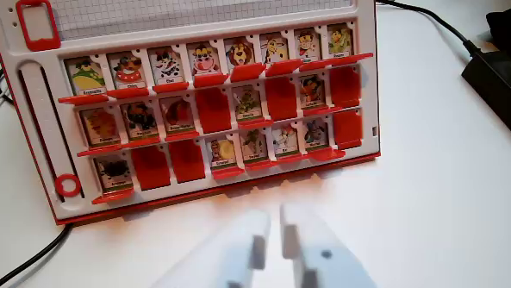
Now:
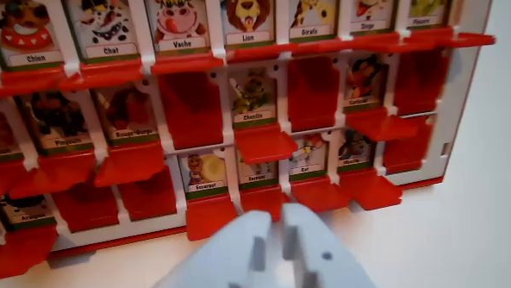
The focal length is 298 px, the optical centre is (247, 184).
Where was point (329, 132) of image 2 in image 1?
[295, 122]
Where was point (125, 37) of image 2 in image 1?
[177, 73]
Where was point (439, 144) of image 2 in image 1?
[369, 128]
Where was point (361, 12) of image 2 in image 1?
[302, 53]
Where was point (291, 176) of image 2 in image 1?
[276, 154]
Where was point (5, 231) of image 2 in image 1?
[102, 191]
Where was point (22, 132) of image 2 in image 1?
[122, 126]
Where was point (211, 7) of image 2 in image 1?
[221, 55]
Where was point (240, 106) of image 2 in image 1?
[240, 109]
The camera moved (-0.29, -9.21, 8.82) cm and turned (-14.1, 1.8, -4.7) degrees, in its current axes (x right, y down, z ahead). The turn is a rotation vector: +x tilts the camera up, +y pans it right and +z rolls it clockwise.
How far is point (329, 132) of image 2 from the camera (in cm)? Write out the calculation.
In image 1: (295, 122)
Lens distortion: small
Without the rotation = (295, 122) rotated by (14.1, -1.8, 4.7) degrees = (298, 45)
Disparity in y = 45 - 132 = -87 px
Pixels from centre = 45 - 184 = -139 px
Depth = (focal length * move down - pixels from centre * move ahead) / disparity = (298 * (-9.21) - (-139) * 8.82) / (-87) = (-2744.58 - (-1225.98)) / (-87) = -1518.6 / (-87) = 17.5 cm
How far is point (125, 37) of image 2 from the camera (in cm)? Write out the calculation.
In image 1: (177, 73)
Lens distortion: small
Without the rotation = (177, 73) rotated by (14.1, -1.8, 4.7) degrees = (170, -29)
Disparity in y = -29 - 37 = -66 px
Pixels from centre = -29 - 184 = -213 px
Depth = (focal length * move down - pixels from centre * move ahead) / disparity = (298 * (-9.21) - (-213) * 8.82) / (-66) = (-2744.58 - (-1878.66)) / (-66) = -865.92 / (-66) = 13.1 cm
